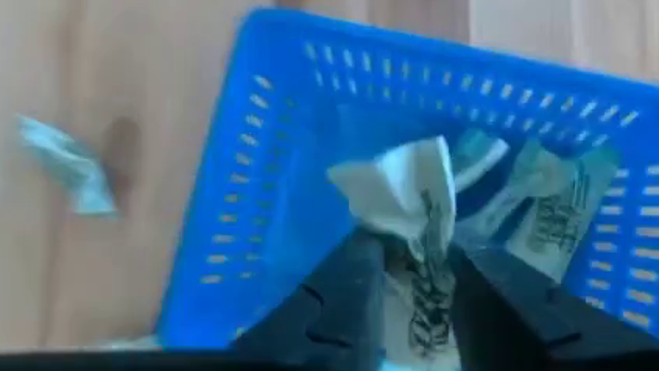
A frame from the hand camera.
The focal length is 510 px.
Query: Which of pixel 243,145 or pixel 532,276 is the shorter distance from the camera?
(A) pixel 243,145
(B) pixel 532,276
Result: (B) pixel 532,276
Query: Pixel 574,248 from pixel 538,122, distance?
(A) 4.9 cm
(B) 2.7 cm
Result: (A) 4.9 cm
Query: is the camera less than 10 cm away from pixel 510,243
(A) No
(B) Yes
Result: (A) No
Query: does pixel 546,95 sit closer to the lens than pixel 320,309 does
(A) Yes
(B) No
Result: (B) No
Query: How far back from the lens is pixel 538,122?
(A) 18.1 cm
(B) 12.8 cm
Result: (A) 18.1 cm
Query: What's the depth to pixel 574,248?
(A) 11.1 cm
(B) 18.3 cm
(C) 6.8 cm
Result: (B) 18.3 cm
